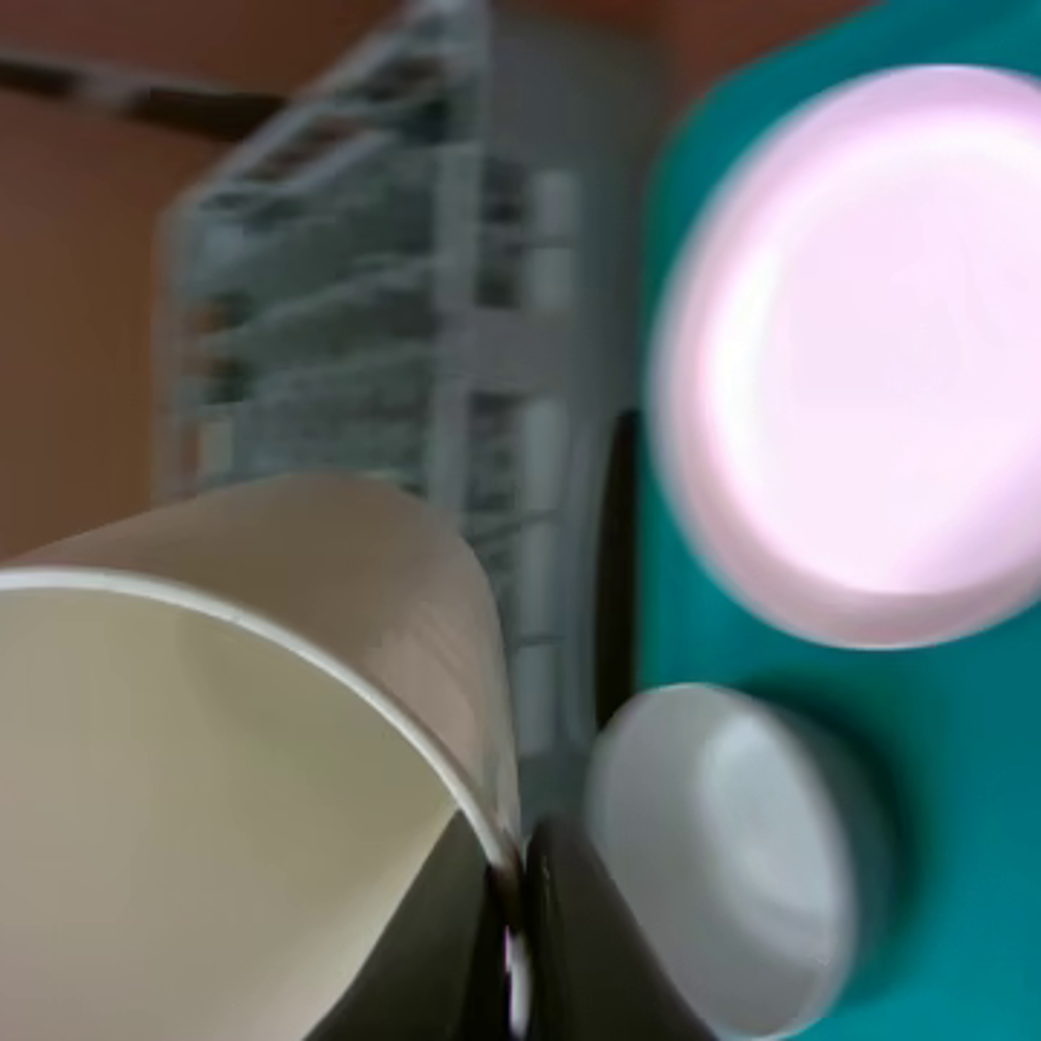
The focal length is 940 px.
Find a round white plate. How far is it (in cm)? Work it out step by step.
Location: (920, 319)
Edge pixels: (918, 67), (918, 643)
Size in pixels = 643 - 67 = 576 px
True size ≈ 17.9 cm
Distance = focal length × true size / size in pixels = 940 × 17.9 / 576 = 29.2 cm
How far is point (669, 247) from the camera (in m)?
0.399
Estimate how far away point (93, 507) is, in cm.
90.8
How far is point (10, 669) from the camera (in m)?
0.112
